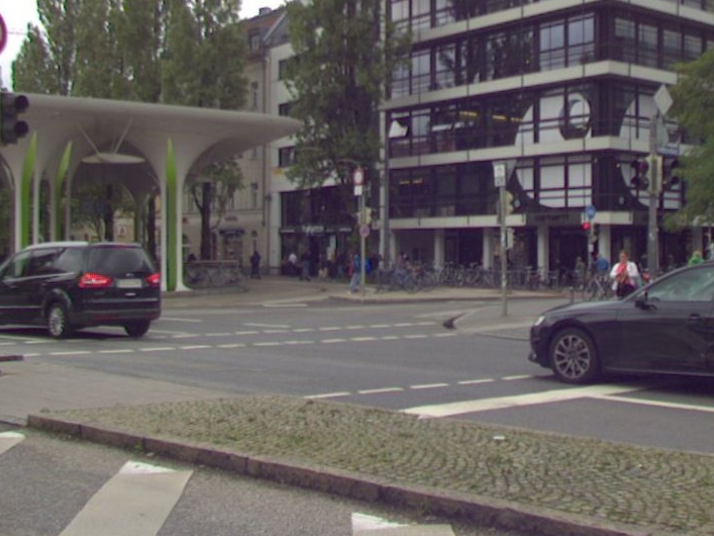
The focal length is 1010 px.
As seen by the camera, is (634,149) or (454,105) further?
(454,105)

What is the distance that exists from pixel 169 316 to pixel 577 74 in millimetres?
35764

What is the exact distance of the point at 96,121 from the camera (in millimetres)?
37090

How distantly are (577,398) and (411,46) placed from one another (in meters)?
50.8

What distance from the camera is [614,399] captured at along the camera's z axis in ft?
33.0

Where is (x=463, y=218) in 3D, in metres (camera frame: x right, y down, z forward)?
(6.76, -3.02, 63.56)

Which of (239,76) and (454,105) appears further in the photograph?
(239,76)

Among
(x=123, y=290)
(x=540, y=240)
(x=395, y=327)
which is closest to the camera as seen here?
(x=123, y=290)

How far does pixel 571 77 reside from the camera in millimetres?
49506

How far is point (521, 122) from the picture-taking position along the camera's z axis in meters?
53.3

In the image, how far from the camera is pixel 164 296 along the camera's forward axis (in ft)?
58.9

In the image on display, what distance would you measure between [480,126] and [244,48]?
19.5 meters

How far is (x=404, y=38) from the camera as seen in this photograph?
55323 millimetres

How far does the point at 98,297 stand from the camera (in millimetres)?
17469

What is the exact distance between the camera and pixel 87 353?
1578 centimetres

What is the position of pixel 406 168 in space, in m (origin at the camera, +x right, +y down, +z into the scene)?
(2.98, -5.74, 59.58)

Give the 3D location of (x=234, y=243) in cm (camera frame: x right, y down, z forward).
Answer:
(-937, -194, 7891)

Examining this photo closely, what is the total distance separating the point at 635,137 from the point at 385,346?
3679 cm

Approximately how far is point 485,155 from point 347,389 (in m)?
44.6

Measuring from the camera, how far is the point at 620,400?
1004 centimetres

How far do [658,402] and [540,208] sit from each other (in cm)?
4316

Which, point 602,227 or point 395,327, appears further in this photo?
point 602,227

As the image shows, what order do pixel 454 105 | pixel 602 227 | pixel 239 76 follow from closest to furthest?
pixel 602 227
pixel 454 105
pixel 239 76
